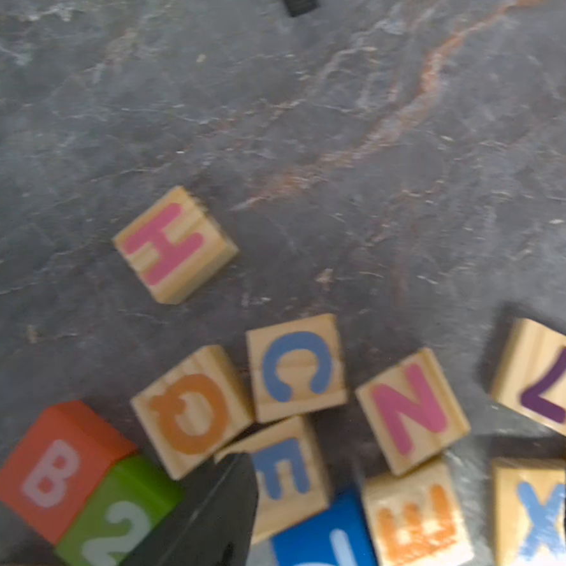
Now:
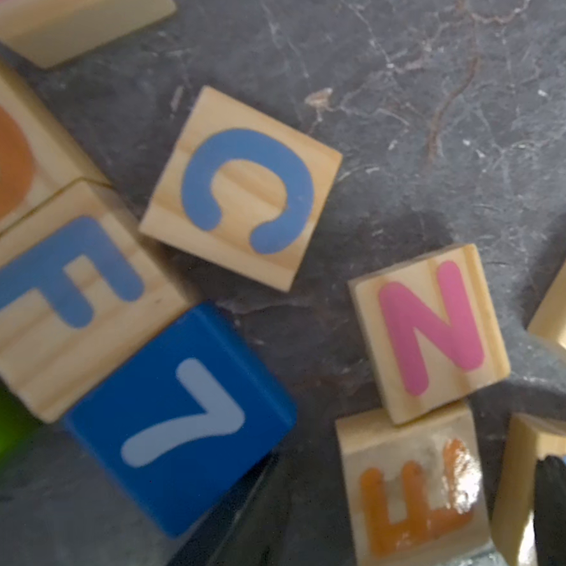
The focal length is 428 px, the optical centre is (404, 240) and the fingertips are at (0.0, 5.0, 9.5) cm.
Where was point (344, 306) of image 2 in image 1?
[361, 403]
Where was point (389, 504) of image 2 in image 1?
[398, 531]
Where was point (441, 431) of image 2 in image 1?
[428, 477]
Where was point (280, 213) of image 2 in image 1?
[317, 366]
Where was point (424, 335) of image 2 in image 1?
[405, 415]
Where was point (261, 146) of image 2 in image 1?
[294, 339]
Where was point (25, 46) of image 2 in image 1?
[170, 299]
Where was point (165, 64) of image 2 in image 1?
[236, 282]
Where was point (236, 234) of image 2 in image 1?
[301, 391]
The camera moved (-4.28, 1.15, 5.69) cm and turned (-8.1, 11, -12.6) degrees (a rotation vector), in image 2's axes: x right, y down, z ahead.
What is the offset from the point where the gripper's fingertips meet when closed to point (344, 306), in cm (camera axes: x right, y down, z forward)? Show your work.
Same point in image 1: (361, 403)
Lens distortion: small
Corrected for the turn = (361, 403) rotated by (8.1, -11, 12.6) degrees = (251, 321)
Shift in x = 251 − 344 = -93 px
Pixels from centre = 251 − 404 = -153 px
Depth = (focal length × move right − pixels from centre × move ahead) / shift = (428 × (-4.28) − (-153) × 5.69) / (-93) = (-1831.84 − (-870.57)) / (-93) = -961.27 / (-93) = 10.3 cm
Right of the camera = (x − centre x) × depth / focal length = (344 − 404) × 10.3 / 428 = -1.4 cm
Down from the camera = (y − centre y) × depth / focal length = (306 − 240) × 10.3 / 428 = 1.6 cm
From the fingertips = (right, down, depth) − fingertips = (-1.4, 1.6, 10.3) − (0.0, 5.0, 9.5) = (-1.4, -3.4, 0.8) cm
Would the fingertips close on that exact spot? no
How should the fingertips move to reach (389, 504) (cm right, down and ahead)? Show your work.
Same point in image 1: (398, 531)
Lens distortion: small
Corrected for the turn = (398, 531) rotated by (8.1, -11, 12.6) degrees = (264, 442)
Shift in x = 264 − 389 = -125 px
Pixels from centre = 264 − 404 = -140 px
Depth = (focal length × move right − pixels from centre × move ahead) / shift = (428 × (-4.28) − (-140) × 5.69) / (-125) = (-1831.84 − (-796.6)) / (-125) = -1035.24 / (-125) = 8.3 cm
Right of the camera ≈ -0.3 cm
Down from the camera ≈ 4.8 cm
From the fingertips = (right, down, depth) − fingertips = (-0.3, 4.8, 8.3) − (0.0, 5.0, 9.5) = (-0.3, -0.2, -1.2) cm
Would the fingertips close on that exact spot? yes
